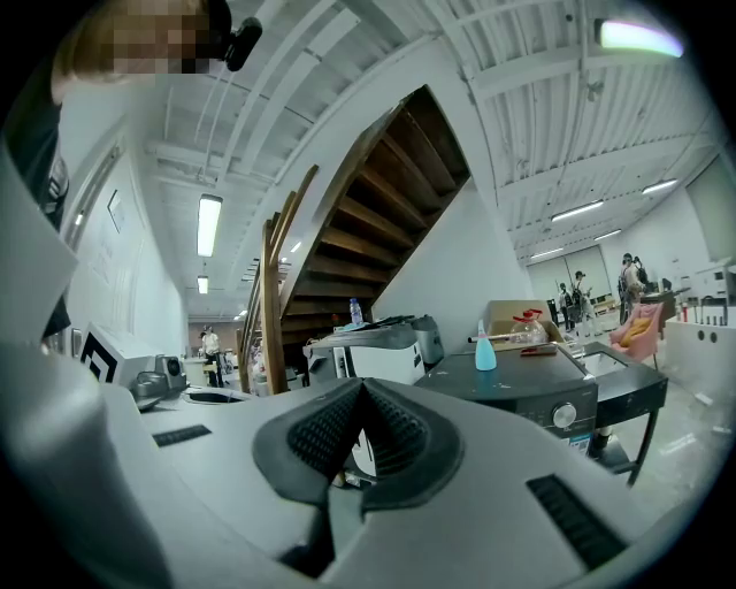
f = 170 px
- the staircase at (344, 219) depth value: 133.4cm
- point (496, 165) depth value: 129.2cm
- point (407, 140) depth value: 110.5cm
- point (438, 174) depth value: 149.1cm
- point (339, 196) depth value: 109.1cm
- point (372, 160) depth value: 111.6cm
